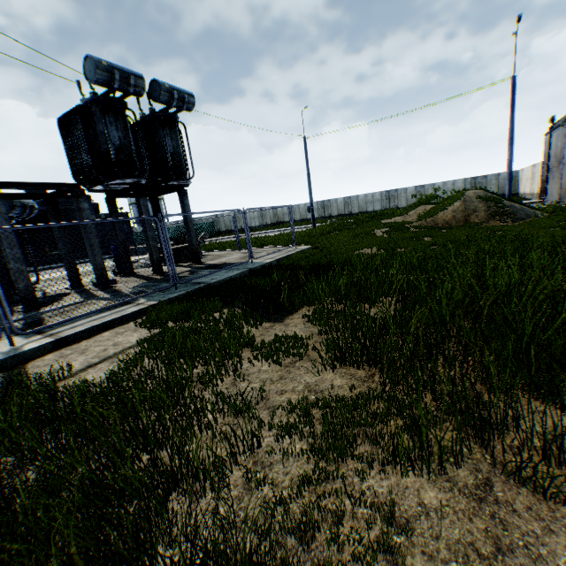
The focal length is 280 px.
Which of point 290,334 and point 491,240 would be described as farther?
point 491,240

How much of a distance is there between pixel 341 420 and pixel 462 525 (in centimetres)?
104

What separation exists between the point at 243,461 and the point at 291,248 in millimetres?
12771

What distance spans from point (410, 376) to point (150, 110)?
1448 centimetres

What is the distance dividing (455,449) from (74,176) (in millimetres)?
14115

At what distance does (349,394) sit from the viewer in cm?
294

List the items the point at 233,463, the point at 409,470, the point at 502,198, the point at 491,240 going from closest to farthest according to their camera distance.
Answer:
the point at 409,470, the point at 233,463, the point at 491,240, the point at 502,198

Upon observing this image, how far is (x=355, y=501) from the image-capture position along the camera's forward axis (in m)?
1.84

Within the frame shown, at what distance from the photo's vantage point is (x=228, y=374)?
358cm

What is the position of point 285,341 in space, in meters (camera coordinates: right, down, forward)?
(0.03, 0.88, 4.25)

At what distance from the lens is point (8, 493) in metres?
2.11

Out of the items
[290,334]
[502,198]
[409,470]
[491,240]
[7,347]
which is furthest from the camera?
[502,198]

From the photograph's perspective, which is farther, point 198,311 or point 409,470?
point 198,311

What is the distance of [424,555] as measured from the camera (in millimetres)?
1538

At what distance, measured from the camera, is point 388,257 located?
9195mm

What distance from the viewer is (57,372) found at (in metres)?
4.04

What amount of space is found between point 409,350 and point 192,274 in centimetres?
916

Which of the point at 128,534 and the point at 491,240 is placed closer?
the point at 128,534

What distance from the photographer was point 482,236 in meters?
10.4

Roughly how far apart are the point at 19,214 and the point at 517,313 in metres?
15.5

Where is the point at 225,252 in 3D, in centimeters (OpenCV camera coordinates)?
(-350, -187, 1738)

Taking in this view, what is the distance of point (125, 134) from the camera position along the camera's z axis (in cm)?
1064

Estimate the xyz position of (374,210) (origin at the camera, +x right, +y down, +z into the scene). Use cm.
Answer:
(1471, -1172, 4547)
